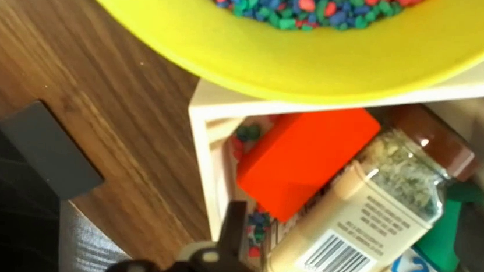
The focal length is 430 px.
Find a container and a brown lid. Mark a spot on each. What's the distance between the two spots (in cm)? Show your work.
Container: at (379, 209), depth ≈ 17.8 cm
Brown lid: at (418, 123), depth ≈ 17.3 cm
Difference in the image plane ≈ 3.8 cm
Depth difference = 17.8 - 17.3 = 0.5 cm
Distance = √(difference in the image plane² + depth difference²) = √(3.8² + 0.5²) = 3.8 cm
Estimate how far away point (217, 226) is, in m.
0.168
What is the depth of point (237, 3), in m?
0.150
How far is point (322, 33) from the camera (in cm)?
15.8
